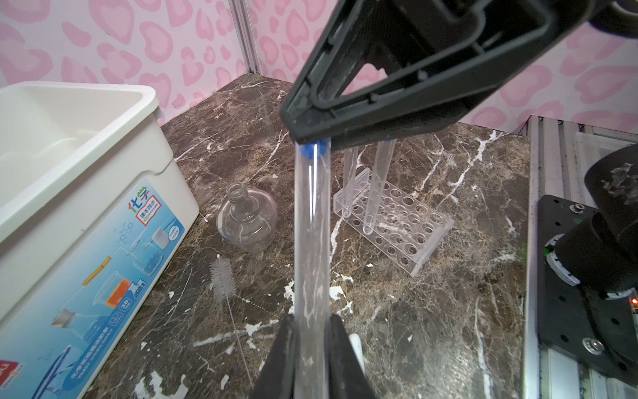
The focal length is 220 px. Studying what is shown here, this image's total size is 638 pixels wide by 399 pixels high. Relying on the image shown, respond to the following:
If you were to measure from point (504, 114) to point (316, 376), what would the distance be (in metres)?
0.59

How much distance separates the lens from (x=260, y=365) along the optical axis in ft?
0.74

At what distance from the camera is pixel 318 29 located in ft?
1.84

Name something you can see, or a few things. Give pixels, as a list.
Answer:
- clear test tube (310, 241)
- wire tube brush (222, 275)
- round glass flask (247, 220)
- clear rack (393, 220)

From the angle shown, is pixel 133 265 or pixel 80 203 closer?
pixel 80 203

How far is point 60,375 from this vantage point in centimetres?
19.3

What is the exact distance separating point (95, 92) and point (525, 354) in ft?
1.71

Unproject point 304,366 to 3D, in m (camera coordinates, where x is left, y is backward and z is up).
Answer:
(0.002, -0.082, -0.057)

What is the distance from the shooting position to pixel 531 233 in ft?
0.95

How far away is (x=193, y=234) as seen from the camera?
13.06 inches

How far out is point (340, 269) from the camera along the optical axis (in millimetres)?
281

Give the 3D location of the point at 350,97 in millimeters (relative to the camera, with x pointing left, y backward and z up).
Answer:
(-14, -79, 33)

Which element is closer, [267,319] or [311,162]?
[311,162]

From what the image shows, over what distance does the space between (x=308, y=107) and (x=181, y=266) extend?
0.30 m

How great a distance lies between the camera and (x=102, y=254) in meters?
0.21

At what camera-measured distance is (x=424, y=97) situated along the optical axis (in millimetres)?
74

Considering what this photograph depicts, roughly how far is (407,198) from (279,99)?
390mm

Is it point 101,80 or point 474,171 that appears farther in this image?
point 101,80
